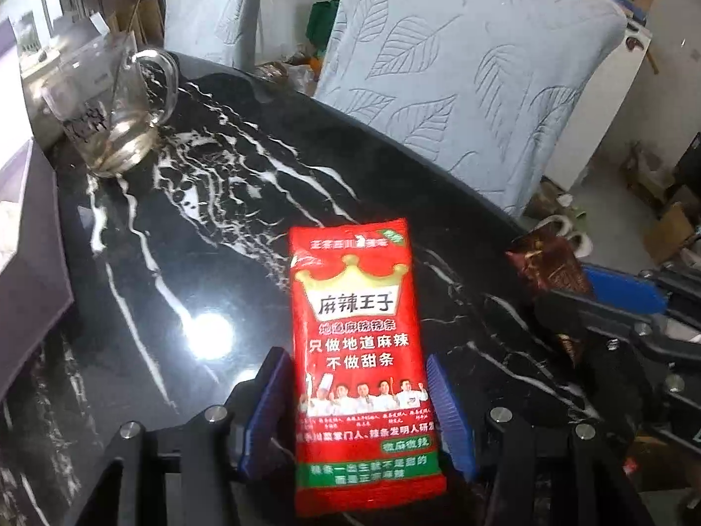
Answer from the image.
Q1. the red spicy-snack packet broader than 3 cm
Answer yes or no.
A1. yes

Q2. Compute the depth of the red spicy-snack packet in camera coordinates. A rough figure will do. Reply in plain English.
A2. The range from the camera to the red spicy-snack packet is 10 cm.

